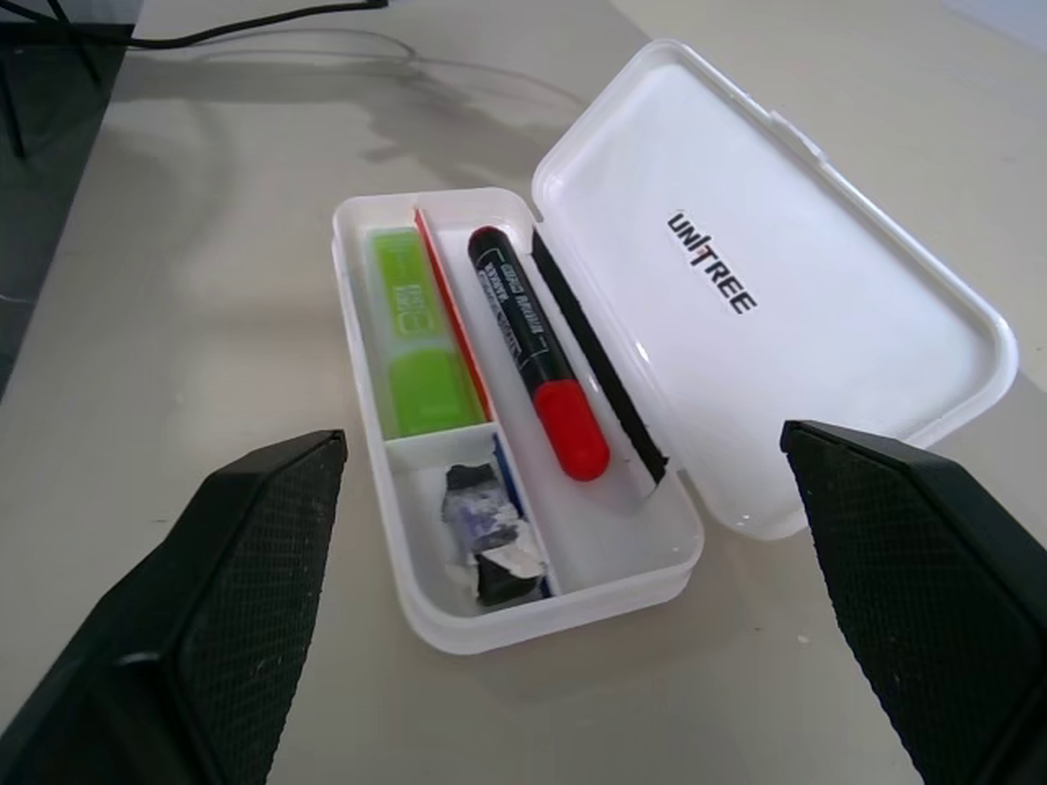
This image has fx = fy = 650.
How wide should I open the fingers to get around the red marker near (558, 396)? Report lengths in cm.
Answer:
Side to side, the width of the red marker near (558, 396) is about 1.7 cm.
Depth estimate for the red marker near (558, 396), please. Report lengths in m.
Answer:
Looking through the camera, the red marker near (558, 396) is about 0.221 m away.
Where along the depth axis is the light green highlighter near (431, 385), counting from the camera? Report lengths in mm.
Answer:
From the lens, the light green highlighter near (431, 385) is about 223 mm away.
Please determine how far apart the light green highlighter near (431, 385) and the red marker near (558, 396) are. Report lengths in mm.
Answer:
The direct distance between the light green highlighter near (431, 385) and the red marker near (558, 396) works out to 44 mm.
